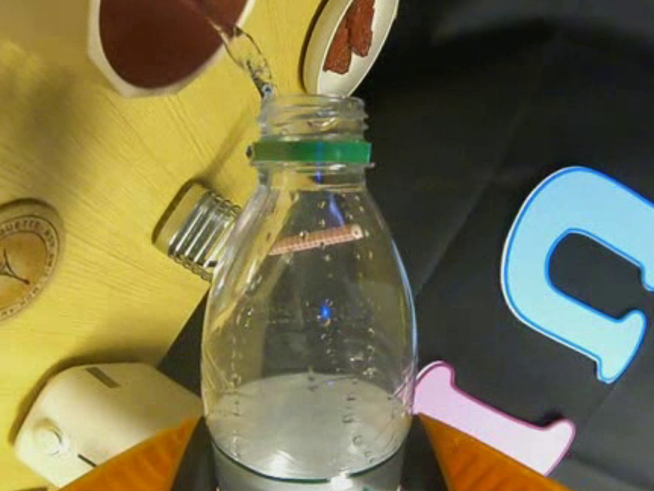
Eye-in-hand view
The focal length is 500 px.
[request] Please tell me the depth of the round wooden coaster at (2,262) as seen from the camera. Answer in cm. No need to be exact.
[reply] roughly 24 cm
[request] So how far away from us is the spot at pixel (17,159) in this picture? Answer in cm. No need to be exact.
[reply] roughly 22 cm
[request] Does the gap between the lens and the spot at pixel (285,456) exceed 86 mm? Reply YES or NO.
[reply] YES
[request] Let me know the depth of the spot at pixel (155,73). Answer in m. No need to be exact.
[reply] roughly 0.15 m
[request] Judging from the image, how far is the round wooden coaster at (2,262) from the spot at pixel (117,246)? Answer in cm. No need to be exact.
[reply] roughly 13 cm
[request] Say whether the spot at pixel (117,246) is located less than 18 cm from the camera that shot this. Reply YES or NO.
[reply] NO
